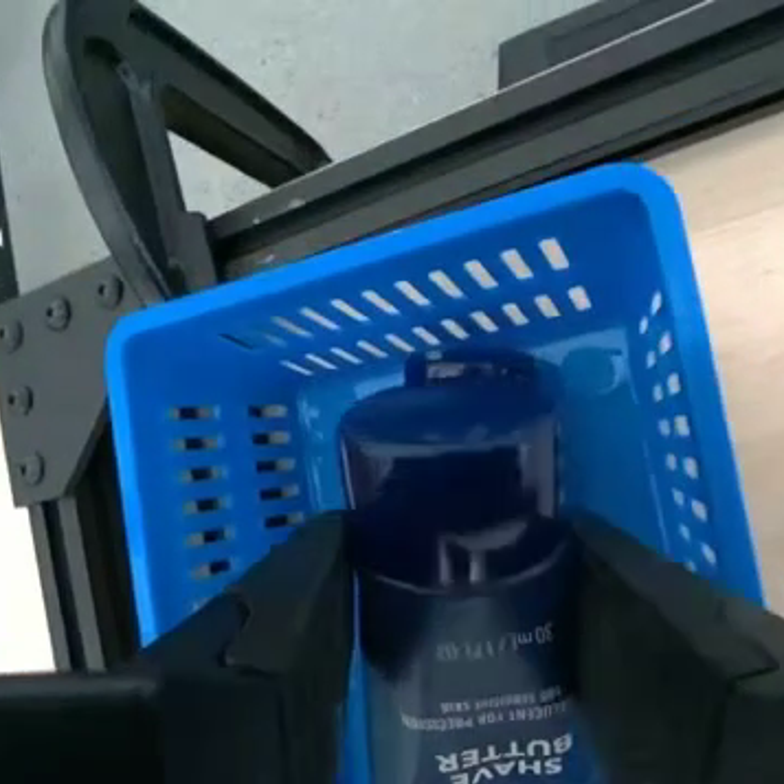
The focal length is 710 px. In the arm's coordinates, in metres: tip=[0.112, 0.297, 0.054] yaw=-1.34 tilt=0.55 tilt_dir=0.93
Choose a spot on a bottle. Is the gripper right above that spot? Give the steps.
Bottle: pixel (455, 530)
Going straight down, the gripper lands at: (447, 528)
Offset right in the image ≈ 0.008 m
Offset up in the image ≈ 0.002 m
Image right, in the arm's axes = (cos(yaw), sin(yaw)) = (cos(-1.34), sin(-1.34)) = (0.229, -0.973)
Image up, in the arm's axes = (-sin(yaw), cos(yaw)) = (0.973, 0.229)
Move = offset right × image right + offset up × image up = 0.008 × (0.229, -0.973) + 0.002 × (0.973, 0.229) = (0.004, -0.007) m
New position = tip + move = (0.112, 0.297) + (0.004, -0.007) = (0.116, 0.290) m
Distance to move = √(0.004² + (-0.007)²) = 0.008 m
Lined up (within 0.02 m)? 0.008 < 0.02, so yes
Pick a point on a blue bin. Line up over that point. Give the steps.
Blue bin: pixel (547, 273)
Going straight down, the gripper lands at: (447, 528)
Offset right in the image ≈ 0.012 m
Offset up in the image ≈ 0.046 m
Image right, in the arm's axes = (cos(yaw), sin(yaw)) = (cos(-1.34), sin(-1.34)) = (0.229, -0.973)
Image up, in the arm's axes = (-sin(yaw), cos(yaw)) = (0.973, 0.229)
Move = offset right × image right + offset up × image up = 0.012 × (0.229, -0.973) + 0.046 × (0.973, 0.229) = (0.048, -0.001) m
New position = tip + move = (0.112, 0.297) + (0.048, -0.001) = (0.160, 0.296) m
Distance to move = √(0.048² + (-0.001)²) = 0.048 m
Lined up already (within 0.02 m)? 0.048 ≥ 0.02, so no
